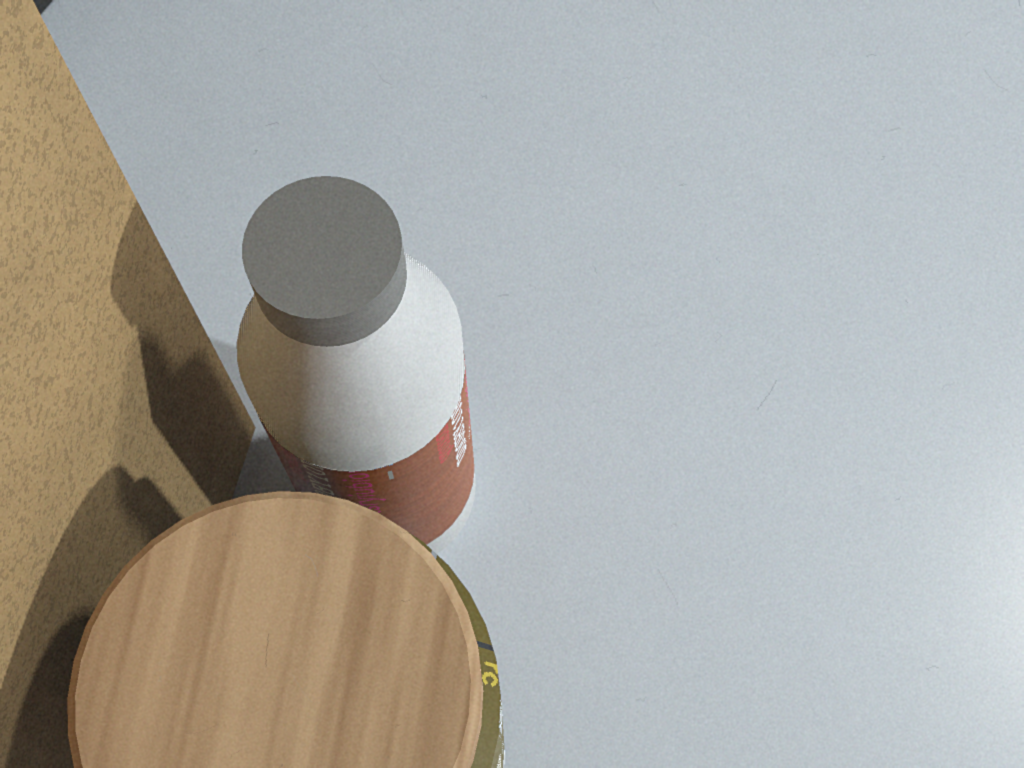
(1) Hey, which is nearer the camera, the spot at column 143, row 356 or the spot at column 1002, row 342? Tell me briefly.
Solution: Should be the spot at column 143, row 356.
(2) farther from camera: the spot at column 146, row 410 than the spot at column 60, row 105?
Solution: Yes
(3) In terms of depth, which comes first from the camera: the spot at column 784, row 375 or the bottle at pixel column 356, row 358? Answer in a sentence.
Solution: The bottle at pixel column 356, row 358 is closer.
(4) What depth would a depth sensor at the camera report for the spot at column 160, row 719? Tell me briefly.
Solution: 25.3 centimeters, roughly.
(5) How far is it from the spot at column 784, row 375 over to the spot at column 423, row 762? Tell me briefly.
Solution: Somewhere around 19.9 centimeters.
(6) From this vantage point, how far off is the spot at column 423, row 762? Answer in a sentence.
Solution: Its depth is about 25.0 centimeters.
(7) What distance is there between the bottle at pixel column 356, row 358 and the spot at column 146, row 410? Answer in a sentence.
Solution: They're about 6.5 centimeters apart.
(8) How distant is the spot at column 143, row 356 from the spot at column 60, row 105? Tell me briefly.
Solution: Somewhere around 7.7 centimeters.
